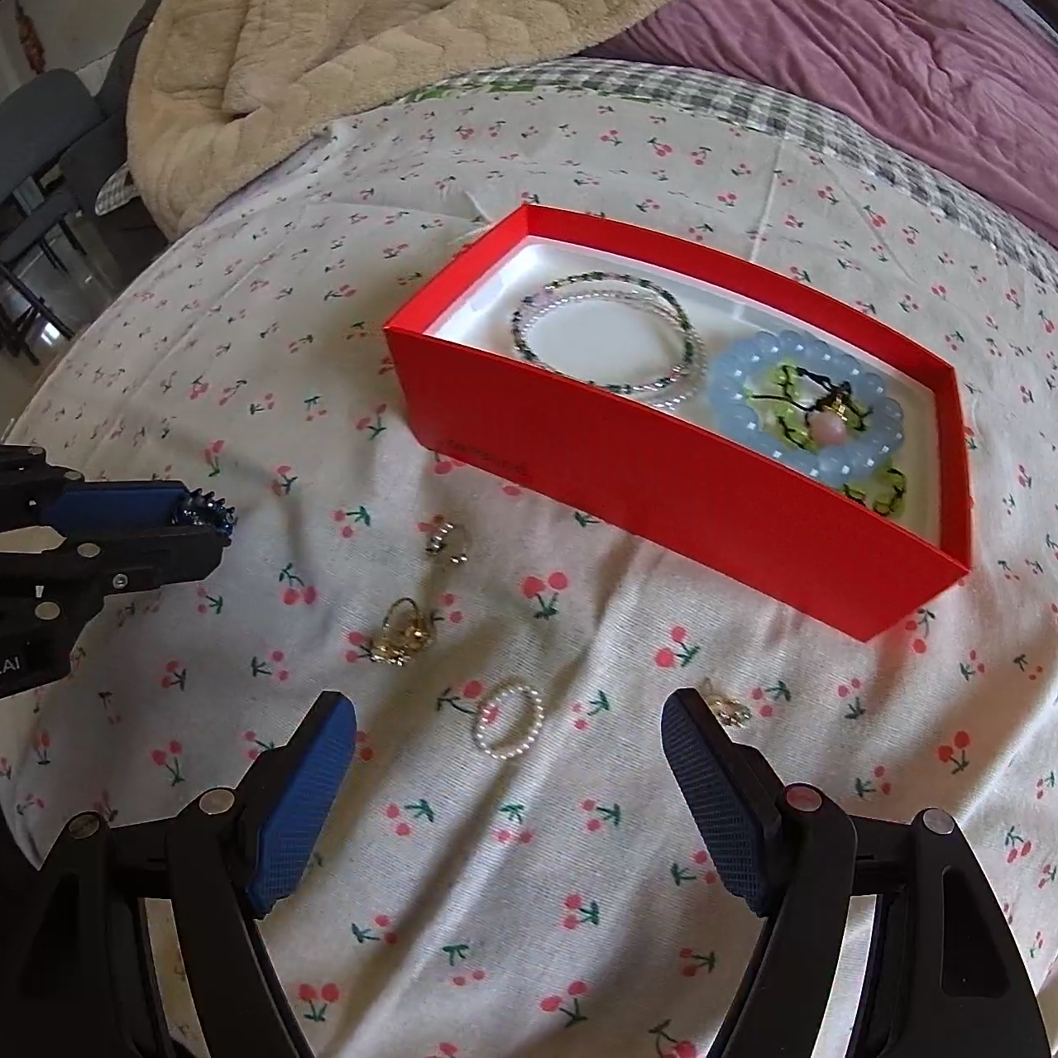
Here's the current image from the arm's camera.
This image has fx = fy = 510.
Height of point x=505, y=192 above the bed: 0.017 m
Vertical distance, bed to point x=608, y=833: 0.000 m
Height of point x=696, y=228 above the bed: 0.016 m
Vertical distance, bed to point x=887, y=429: 0.043 m
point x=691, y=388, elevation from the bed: 0.035 m
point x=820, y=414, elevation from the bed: 0.039 m
